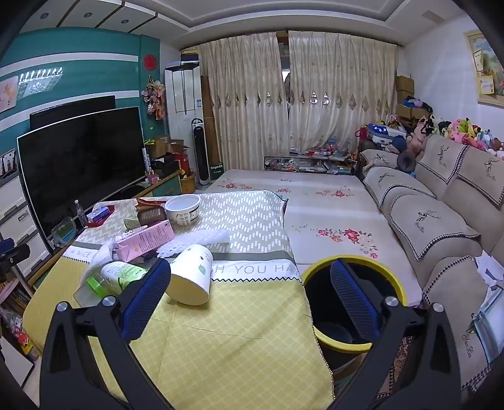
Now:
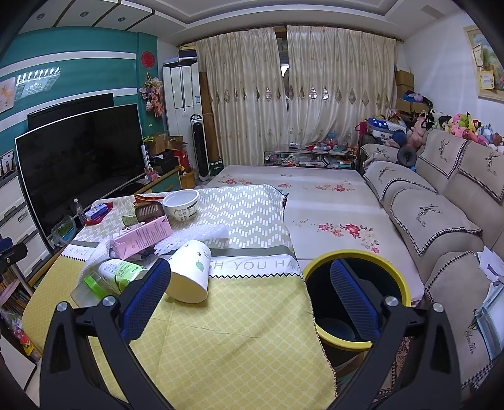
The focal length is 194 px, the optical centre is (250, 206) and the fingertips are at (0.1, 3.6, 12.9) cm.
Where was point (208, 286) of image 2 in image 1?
[210, 289]
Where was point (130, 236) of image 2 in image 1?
[133, 239]
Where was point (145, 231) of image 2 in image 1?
[147, 235]
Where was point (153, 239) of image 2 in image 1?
[156, 243]
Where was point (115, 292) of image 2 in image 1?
[116, 293]
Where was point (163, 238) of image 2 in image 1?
[166, 242]
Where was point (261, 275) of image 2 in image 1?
[262, 279]
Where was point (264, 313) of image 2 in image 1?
[264, 316]
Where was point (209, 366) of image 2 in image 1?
[210, 365]
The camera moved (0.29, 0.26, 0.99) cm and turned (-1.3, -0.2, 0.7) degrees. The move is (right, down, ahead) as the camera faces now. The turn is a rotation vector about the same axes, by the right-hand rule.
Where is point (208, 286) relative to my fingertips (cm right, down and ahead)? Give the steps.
Same point in image 1: (210, 289)
Lens distortion: small
With the camera's turn undone = (210, 289) rotated by (1.3, 0.2, -0.7) degrees = (212, 284)
Parallax in x = 212 − 208 = 4 px, too small to triangulate
Estimated depth ≈ 27.7 cm
Right of the camera ≈ -6.5 cm
Down from the camera ≈ 12.4 cm
Offset = (right, down, depth) − fingertips = (-6.5, 12.4, 27.7) − (0.1, 3.6, 12.9) = (-6.6, 8.8, 14.8) cm
Between the fingers? no
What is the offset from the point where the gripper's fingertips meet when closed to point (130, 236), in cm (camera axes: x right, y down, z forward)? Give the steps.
Same point in image 1: (133, 239)
Lens distortion: too large to triangulate
Estimated depth ≈ 28.6 cm
Right of the camera ≈ -20.6 cm
Down from the camera ≈ 5.1 cm
Offset = (right, down, depth) − fingertips = (-20.6, 5.1, 28.6) − (0.1, 3.6, 12.9) = (-20.7, 1.5, 15.7) cm
Between the fingers? no
